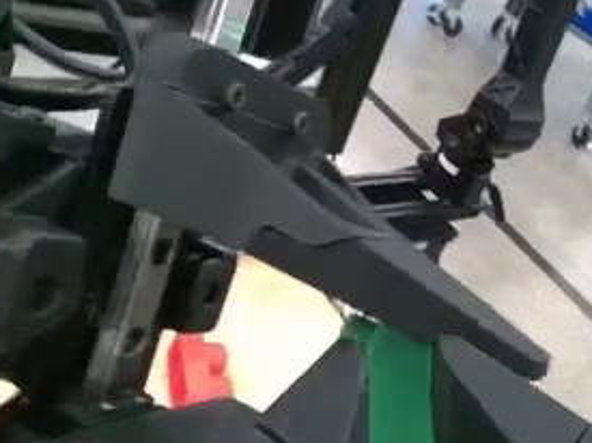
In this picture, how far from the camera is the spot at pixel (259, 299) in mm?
619 mm.

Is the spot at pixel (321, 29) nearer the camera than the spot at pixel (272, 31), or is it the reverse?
The spot at pixel (272, 31).

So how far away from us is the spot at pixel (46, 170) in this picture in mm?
143 mm.

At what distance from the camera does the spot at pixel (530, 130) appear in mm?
746 mm.

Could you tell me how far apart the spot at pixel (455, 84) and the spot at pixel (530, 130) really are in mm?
2970 mm.

